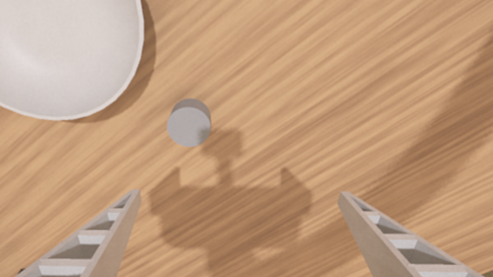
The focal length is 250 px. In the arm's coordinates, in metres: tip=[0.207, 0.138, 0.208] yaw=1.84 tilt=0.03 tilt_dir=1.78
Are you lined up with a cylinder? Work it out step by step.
Cylinder: pixel (189, 122)
Where the gripper would land: (226, 109)
Gap right in the image ≈ -0.033 m
Gap up in the image ≈ -0.003 m
Image right, in the arm's axes = (cos(yaw), sin(yaw)) = (cos(1.84), sin(1.84)) = (-0.266, 0.964)
Image up, in the arm's axes = (-sin(yaw), cos(yaw)) = (-0.964, -0.266)
Move = gap right * image right + gap up * image up = -0.033 * (-0.266, 0.964) + (-0.003) * (-0.964, -0.266) = (0.012, -0.031) m
New position = tip + move = (0.207, 0.138) + (0.012, -0.031) = (0.219, 0.107) m
Length of the move = sqrt(0.012^2 + (-0.031)^2) = 0.033 m
Lined up (within 0.02 m)? 0.033 >= 0.02, so no
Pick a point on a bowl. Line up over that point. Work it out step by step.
Bowl: pixel (37, 13)
Where the gripper would land: (226, 109)
Gap right in the image ≈ -0.154 m
Gap up in the image ≈ 0.085 m
Image right, in the arm's axes = (cos(yaw), sin(yaw)) = (cos(1.84), sin(1.84)) = (-0.266, 0.964)
Image up, in the arm's axes = (-sin(yaw), cos(yaw)) = (-0.964, -0.266)
Move = gap right * image right + gap up * image up = -0.154 * (-0.266, 0.964) + 0.085 * (-0.964, -0.266) = (-0.041, -0.171) m
New position = tip + move = (0.207, 0.138) + (-0.041, -0.171) = (0.166, -0.033) m
Length of the move = sqrt((-0.041)^2 + (-0.171)^2) = 0.176 m
Lined up already (within 0.02 m)? 0.176 >= 0.02, so no
